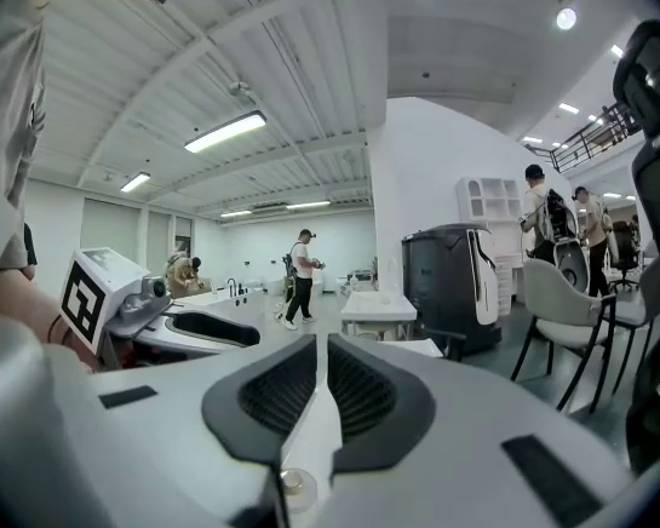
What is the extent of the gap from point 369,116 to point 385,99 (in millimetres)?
304

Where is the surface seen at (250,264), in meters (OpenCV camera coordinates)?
(-2.243, 0.042, 4.897)

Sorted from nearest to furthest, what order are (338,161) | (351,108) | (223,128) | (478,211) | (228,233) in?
(223,128), (351,108), (478,211), (338,161), (228,233)

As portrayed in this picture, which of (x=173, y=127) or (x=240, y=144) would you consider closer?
(x=173, y=127)

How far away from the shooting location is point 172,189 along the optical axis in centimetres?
305.5

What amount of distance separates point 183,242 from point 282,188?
3.102 meters

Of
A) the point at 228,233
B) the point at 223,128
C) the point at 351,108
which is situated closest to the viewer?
the point at 223,128

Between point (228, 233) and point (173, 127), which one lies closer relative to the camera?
point (173, 127)

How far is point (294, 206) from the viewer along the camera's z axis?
441.6 cm

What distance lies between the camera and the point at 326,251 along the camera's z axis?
4.821m

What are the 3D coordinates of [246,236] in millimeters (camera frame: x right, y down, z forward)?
(-2367, -749, 4854)

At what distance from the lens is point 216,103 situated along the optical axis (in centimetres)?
137.6

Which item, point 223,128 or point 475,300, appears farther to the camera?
point 223,128

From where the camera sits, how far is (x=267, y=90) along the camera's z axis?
4.472ft

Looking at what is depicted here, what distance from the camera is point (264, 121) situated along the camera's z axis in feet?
4.833

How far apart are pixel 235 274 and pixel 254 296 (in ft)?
7.067

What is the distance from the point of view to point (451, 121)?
2.275 meters

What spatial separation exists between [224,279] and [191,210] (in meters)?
2.134

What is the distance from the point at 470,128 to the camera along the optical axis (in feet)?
7.256

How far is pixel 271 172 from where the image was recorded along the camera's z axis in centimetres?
328.0

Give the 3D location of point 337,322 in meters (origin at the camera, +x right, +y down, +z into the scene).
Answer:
(0.137, 1.079, 3.316)

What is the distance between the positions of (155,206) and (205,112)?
3.737 meters

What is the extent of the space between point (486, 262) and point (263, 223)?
4860 millimetres
